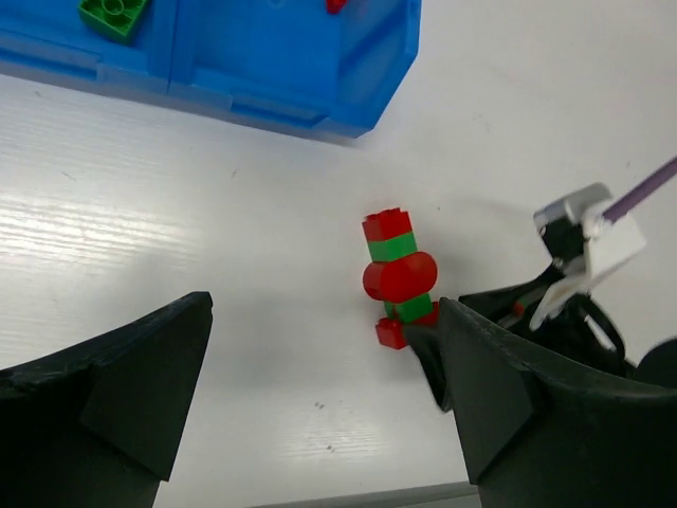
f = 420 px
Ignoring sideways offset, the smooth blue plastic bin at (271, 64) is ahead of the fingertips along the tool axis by 10.5in.
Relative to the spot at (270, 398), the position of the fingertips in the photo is higher.
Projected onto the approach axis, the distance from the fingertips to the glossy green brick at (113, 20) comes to 8.9in.
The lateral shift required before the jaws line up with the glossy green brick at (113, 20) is 6.0in to the left.
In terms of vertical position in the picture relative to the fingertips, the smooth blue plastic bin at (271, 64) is further up.
